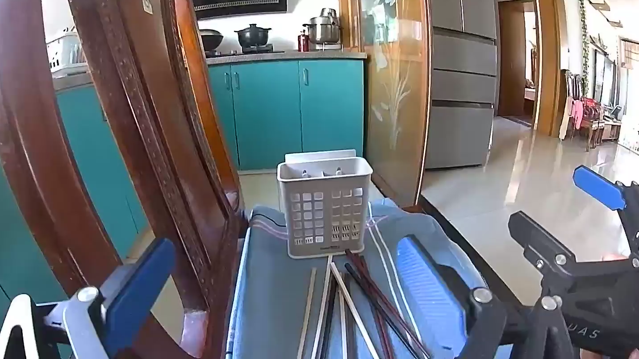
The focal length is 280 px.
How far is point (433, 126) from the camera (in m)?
1.628
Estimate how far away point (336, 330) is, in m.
0.307
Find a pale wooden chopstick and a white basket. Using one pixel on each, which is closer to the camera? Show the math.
Pale wooden chopstick: at (317, 339), depth ≈ 29.3 cm
White basket: at (322, 186), depth ≈ 40.7 cm
Compare the depths: 29.3 < 40.7
Answer: pale wooden chopstick
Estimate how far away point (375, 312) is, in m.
0.328
